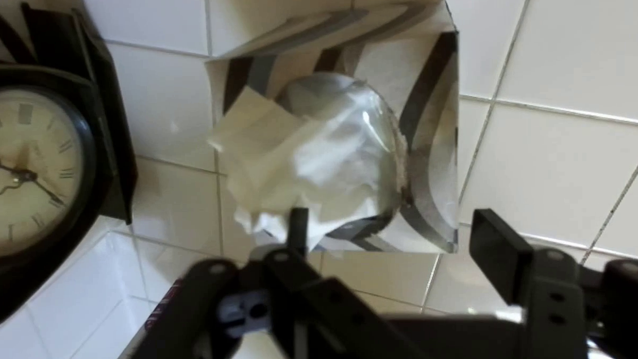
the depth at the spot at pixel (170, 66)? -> 338 millimetres
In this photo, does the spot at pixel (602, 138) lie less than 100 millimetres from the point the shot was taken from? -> no
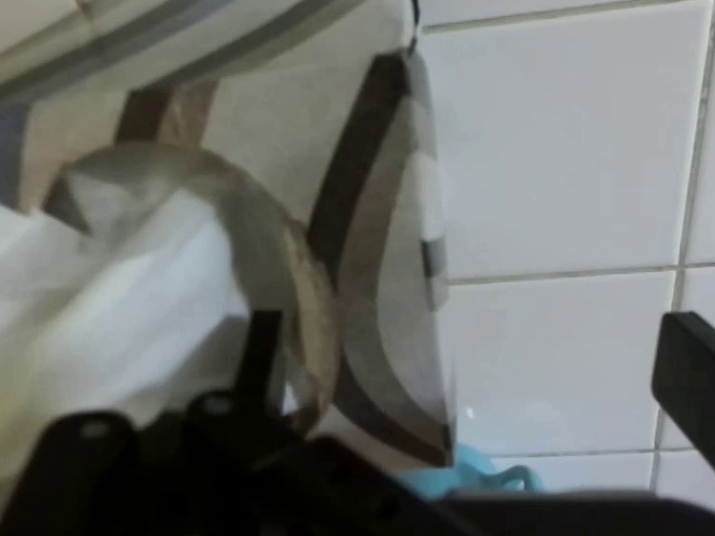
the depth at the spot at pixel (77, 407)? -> 136 millimetres
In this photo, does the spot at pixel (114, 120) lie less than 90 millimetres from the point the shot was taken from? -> no
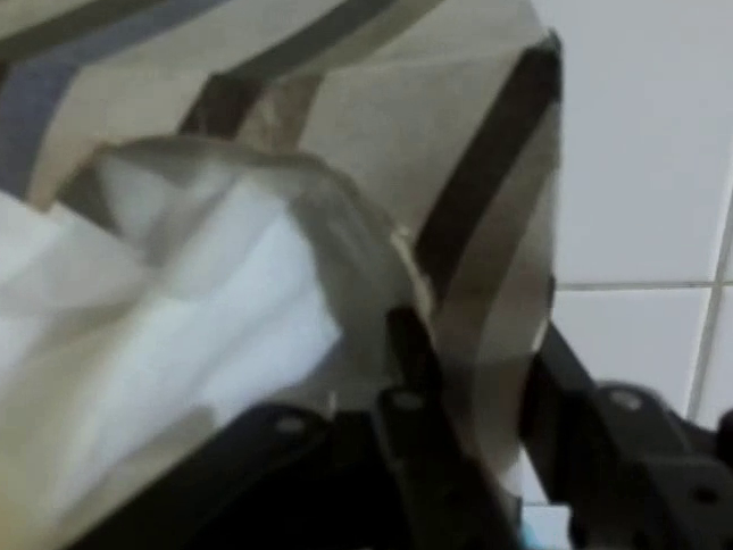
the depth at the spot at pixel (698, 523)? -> 95 millimetres
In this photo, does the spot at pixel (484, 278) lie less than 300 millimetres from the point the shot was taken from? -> yes
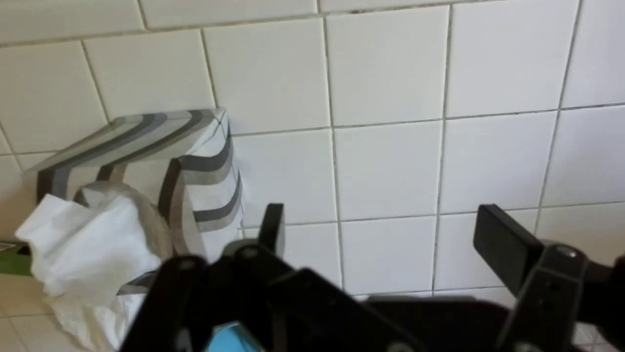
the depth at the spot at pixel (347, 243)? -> 423 millimetres
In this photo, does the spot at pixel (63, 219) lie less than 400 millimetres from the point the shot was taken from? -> yes
